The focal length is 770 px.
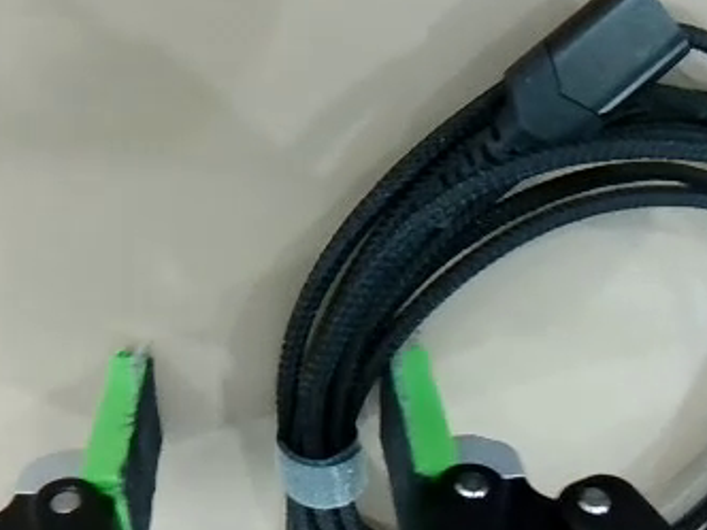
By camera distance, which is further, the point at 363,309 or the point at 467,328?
the point at 467,328

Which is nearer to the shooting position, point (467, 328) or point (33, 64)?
point (33, 64)

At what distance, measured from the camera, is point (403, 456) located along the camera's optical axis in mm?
128

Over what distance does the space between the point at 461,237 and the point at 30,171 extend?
81 mm

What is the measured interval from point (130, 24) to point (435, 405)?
84 mm

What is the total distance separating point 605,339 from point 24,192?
0.127m

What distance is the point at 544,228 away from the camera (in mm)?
145

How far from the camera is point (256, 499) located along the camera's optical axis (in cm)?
17.2

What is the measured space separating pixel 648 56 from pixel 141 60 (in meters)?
0.088

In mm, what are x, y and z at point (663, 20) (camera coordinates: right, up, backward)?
(54, 41, -122)

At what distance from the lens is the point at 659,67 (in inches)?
4.91

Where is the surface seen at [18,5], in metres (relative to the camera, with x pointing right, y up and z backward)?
(-0.057, 0.044, -0.118)

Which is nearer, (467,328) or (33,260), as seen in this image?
(33,260)

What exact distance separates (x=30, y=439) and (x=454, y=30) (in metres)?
0.122

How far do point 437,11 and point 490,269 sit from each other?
5.3 cm

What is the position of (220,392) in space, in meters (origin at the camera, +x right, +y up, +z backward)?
(-0.027, -0.027, -0.158)

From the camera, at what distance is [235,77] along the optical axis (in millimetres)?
130

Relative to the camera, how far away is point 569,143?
0.134 m

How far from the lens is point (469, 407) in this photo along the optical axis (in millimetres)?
171

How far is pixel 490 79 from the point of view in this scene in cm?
13.9

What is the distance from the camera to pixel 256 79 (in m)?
0.131
